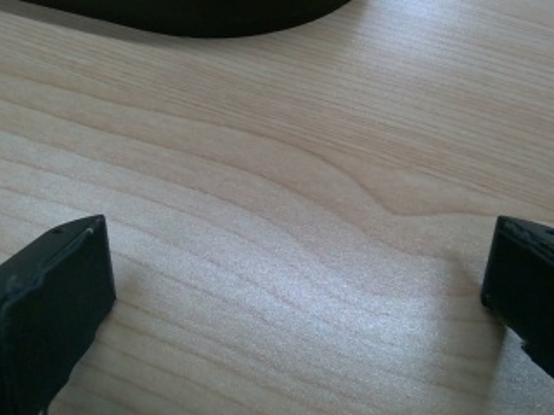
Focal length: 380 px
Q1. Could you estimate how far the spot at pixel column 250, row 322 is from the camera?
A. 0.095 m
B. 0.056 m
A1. A. 0.095 m

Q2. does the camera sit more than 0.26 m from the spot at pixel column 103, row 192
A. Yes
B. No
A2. B. No

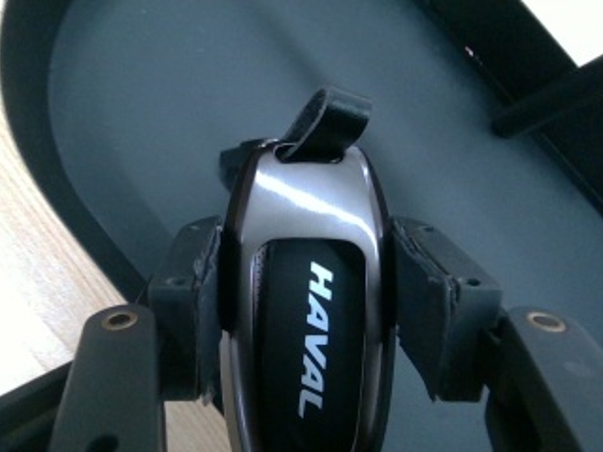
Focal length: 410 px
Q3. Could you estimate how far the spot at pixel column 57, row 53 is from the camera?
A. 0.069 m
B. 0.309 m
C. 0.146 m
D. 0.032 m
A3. C. 0.146 m

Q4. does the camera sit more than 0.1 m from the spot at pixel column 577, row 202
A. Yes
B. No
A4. A. Yes

